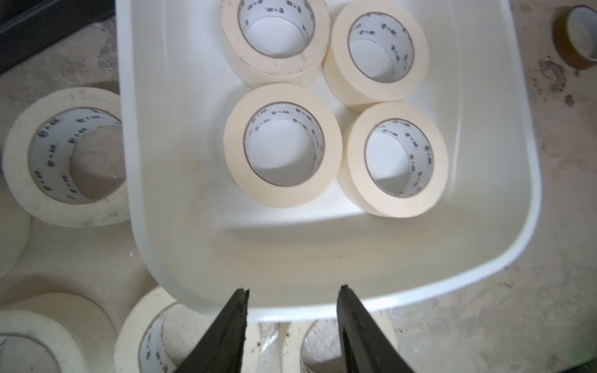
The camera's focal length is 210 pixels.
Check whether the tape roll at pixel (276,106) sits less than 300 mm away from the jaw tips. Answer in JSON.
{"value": true}
